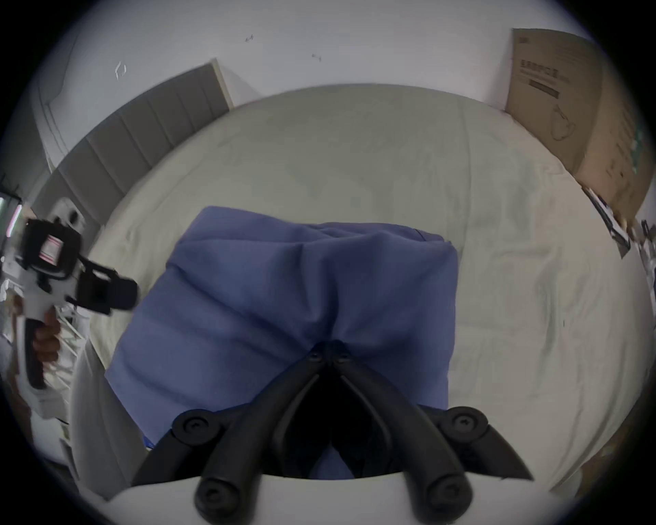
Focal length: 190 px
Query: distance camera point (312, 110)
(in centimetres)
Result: Its depth is about 37.6 centimetres.
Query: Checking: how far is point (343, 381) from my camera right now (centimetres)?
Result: Somewhere near 7.1 centimetres.
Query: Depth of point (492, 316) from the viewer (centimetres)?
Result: Close to 9.6 centimetres.
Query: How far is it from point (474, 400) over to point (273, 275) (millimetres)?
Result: I'd say 154 millimetres.
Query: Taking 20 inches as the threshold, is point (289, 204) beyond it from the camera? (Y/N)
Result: N
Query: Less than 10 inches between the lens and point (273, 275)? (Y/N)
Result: Y
